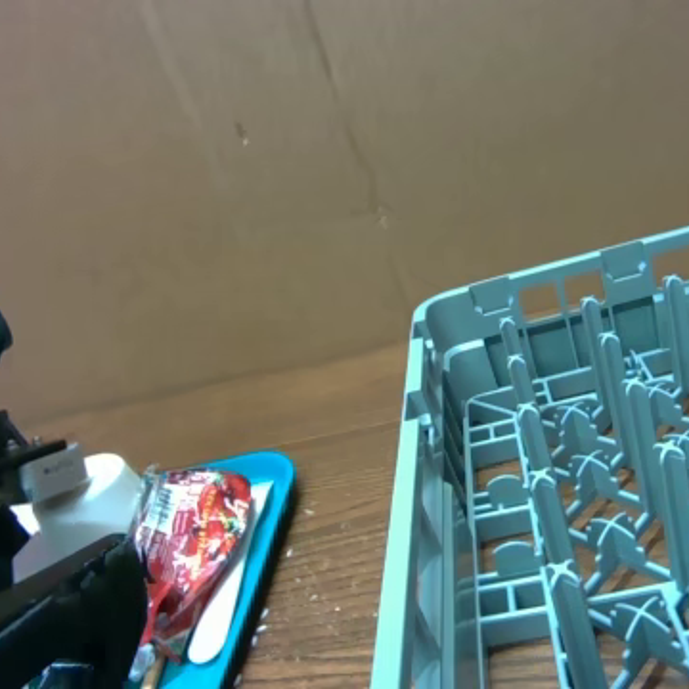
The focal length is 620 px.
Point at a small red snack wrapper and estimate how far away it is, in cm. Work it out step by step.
Pixel: (194, 517)
Opposite edges: (157, 648), (205, 470)
Apparent size = √((205 − 157)² + (648 − 470)²) = 184 px
Physical size ≈ 11.8 cm
Depth = focal length × physical size ÷ apparent size = 620 × 11.8 ÷ 184 = 39.8 cm
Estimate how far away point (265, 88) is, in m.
0.554
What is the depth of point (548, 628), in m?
0.291
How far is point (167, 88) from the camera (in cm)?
56.3
